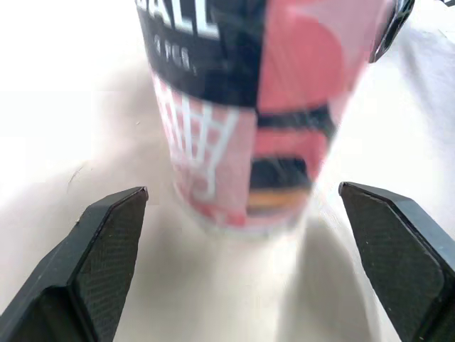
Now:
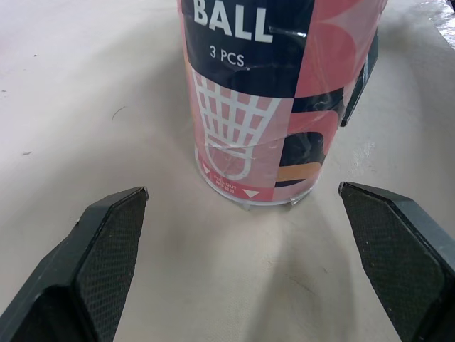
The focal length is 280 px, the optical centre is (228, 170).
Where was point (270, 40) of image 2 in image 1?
moved
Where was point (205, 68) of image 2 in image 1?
moved
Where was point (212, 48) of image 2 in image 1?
moved
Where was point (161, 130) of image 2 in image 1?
hidden
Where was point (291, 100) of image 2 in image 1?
moved
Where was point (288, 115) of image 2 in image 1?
moved
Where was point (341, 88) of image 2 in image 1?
on the gripper
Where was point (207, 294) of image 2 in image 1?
out of view
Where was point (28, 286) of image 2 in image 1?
on the gripper
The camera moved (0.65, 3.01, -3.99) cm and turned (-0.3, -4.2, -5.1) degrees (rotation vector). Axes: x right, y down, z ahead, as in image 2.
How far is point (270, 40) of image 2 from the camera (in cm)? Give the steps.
Match in image 1: it moved, so can't triangulate
Depth ~ 6.3 cm
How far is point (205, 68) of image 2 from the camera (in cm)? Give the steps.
Match in image 1: it moved, so can't triangulate
Depth ~ 7.7 cm
